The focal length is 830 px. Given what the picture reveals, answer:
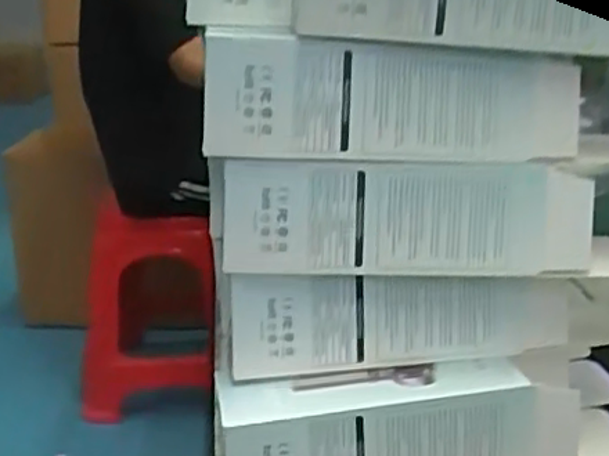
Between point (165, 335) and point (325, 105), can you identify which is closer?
point (325, 105)

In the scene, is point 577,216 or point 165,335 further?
point 165,335

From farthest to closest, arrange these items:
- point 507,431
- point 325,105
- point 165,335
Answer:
point 165,335, point 507,431, point 325,105

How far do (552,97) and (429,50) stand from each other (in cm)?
6.7

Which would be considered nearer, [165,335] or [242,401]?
[242,401]

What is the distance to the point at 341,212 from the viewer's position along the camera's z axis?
16.66 inches

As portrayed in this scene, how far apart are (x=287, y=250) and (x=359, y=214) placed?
0.136 feet

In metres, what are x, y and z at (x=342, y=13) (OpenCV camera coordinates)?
(0.019, -0.105, 0.403)

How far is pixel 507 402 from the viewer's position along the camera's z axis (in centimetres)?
43.2

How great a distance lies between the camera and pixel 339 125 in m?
0.40

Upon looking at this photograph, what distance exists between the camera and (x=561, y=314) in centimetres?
46.5

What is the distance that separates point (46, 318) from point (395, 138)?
2.10 m

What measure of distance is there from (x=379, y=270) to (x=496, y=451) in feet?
0.39

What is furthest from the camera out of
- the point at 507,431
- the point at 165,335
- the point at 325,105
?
the point at 165,335

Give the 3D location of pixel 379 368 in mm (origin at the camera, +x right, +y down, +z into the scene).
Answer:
(41, 77, 451)

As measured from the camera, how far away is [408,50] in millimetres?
418

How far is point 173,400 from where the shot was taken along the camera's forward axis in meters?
1.85

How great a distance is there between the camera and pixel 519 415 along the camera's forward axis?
0.44m

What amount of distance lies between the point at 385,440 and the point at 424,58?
19.6 cm

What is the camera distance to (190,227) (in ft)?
6.23

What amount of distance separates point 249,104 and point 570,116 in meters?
0.16

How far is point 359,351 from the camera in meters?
0.45

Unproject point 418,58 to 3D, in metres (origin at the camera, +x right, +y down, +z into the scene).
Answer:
(0.058, -0.086, 0.416)
